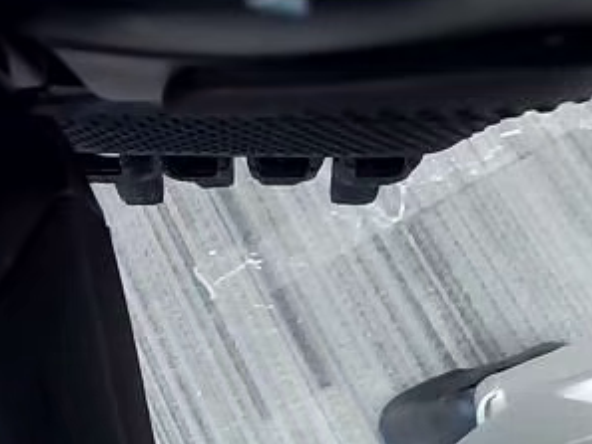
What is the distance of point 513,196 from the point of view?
1.996 feet

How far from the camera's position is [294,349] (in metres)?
0.600

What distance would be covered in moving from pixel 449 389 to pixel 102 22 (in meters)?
0.509

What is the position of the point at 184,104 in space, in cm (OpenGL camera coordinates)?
(-1.3, 1.4, -7.1)

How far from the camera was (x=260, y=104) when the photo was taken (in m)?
0.074

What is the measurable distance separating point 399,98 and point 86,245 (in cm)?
4.1

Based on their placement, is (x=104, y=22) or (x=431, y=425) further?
(x=431, y=425)

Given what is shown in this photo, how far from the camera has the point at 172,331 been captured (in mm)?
620

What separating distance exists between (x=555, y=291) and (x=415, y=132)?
1.782 feet

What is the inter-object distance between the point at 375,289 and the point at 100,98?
552 mm

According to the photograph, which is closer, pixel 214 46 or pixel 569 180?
pixel 214 46

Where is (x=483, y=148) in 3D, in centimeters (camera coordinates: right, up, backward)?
(17.4, 6.7, -62.3)

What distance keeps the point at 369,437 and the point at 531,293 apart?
0.197 meters

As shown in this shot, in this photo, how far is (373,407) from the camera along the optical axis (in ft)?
1.903

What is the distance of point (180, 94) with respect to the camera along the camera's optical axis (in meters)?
0.069

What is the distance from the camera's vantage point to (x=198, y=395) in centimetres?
60.2

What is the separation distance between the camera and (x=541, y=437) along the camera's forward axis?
7.91 inches

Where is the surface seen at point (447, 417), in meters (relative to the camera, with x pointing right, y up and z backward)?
(0.117, -0.153, -0.477)

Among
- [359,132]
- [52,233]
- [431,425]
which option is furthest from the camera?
[431,425]

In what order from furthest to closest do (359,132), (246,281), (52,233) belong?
(246,281) > (359,132) > (52,233)

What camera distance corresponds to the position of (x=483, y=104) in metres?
0.082
